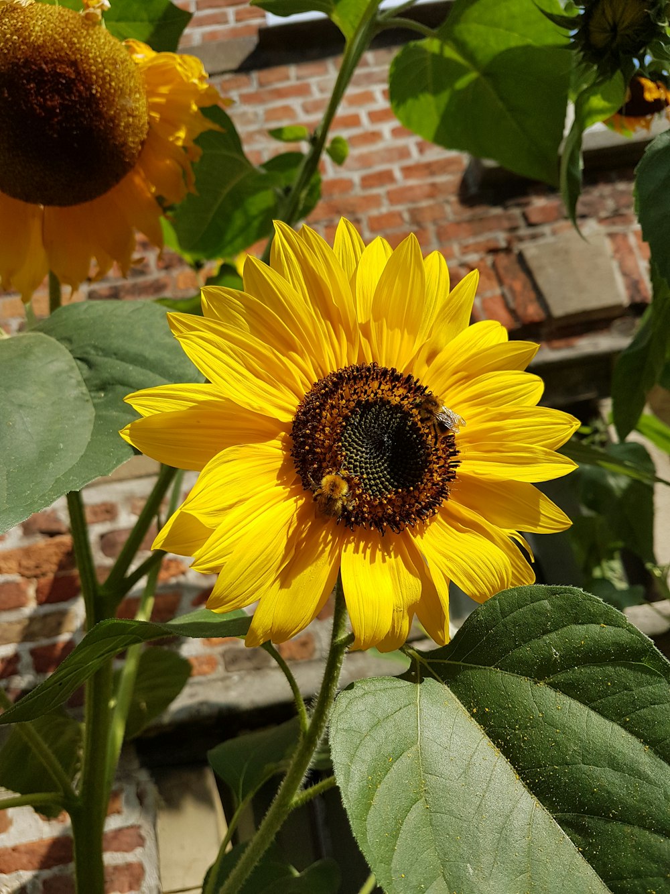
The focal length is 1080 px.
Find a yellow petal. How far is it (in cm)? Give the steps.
Pixel: (299, 585)
Edges: (260, 644), (333, 526)
Size in the image = √((333 − 260)² + (644 − 526)²) = 139 px
Physical size ≈ 4.3 cm
Depth = focal length × physical size ÷ size in the image = 1080 × 4.3 ÷ 139 = 33.4 cm
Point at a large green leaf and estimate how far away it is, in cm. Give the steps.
Pixel: (112, 375)
Edges: (79, 489), (132, 301)
Size in the image = √((132 − 79)² + (489 − 301)²) = 195 px
Physical size ≈ 7.0 cm
Depth = focal length × physical size ÷ size in the image = 1080 × 7.0 ÷ 195 = 38.8 cm
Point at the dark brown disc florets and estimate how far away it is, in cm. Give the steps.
Pixel: (374, 449)
Edges: (316, 383), (431, 515)
Size in the image = √((431 − 316)² + (515 − 383)²) = 175 px
Physical size ≈ 6.0 cm
Depth = focal length × physical size ÷ size in the image = 1080 × 6.0 ÷ 175 = 37.0 cm
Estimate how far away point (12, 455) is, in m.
0.345
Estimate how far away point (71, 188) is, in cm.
45.3
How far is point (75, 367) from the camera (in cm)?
38.7
